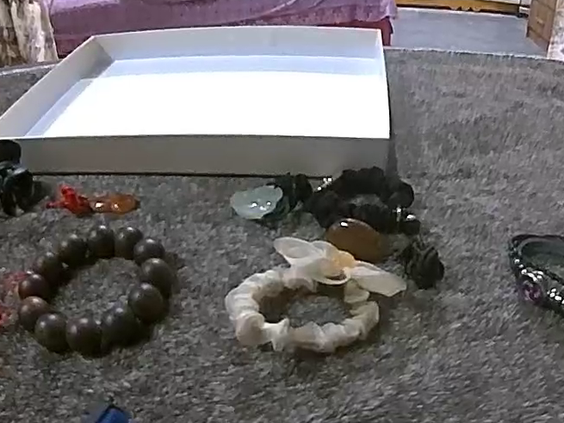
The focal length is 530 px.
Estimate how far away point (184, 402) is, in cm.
23.0
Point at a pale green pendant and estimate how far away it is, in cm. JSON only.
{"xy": [257, 201], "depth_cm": 34.3}
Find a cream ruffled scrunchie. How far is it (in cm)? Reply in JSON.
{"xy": [303, 314], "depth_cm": 27.5}
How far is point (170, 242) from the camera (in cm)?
31.5
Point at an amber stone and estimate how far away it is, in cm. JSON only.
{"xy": [356, 237], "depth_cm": 30.5}
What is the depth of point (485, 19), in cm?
334.3
